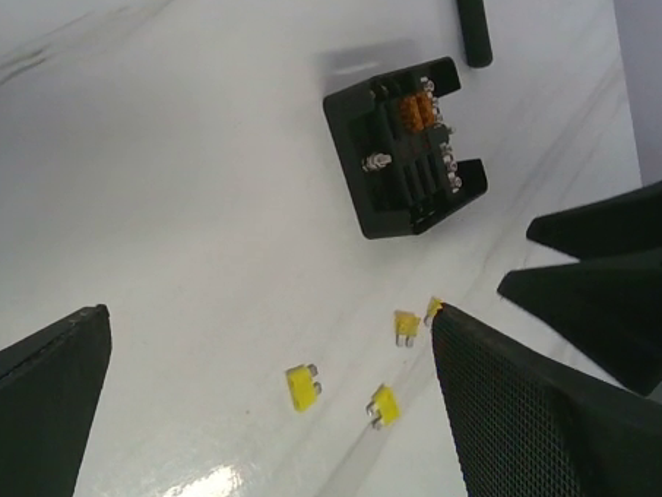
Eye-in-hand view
<question>gripper to the yellow fuse at x=301, y=379: go left or go right?
1) left
2) right</question>
<answer>2</answer>
<question>What is the distance between the camera and the yellow fuse at x=301, y=379?
1) 168 millimeters
2) 285 millimeters</question>
<answer>2</answer>
